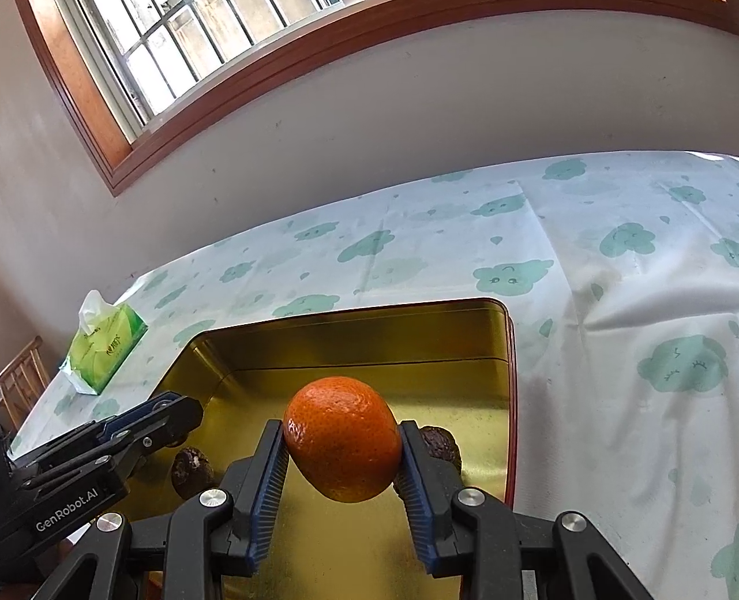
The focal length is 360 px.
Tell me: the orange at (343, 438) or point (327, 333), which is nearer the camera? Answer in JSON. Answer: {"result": "orange at (343, 438)"}
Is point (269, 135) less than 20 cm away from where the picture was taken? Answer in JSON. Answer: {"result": false}
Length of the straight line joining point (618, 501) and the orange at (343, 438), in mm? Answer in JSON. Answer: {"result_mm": 132}
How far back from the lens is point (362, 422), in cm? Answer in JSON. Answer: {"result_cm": 9.7}
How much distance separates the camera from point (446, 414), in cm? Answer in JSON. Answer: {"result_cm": 18.8}
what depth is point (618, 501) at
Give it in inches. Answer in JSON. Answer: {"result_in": 4.4}
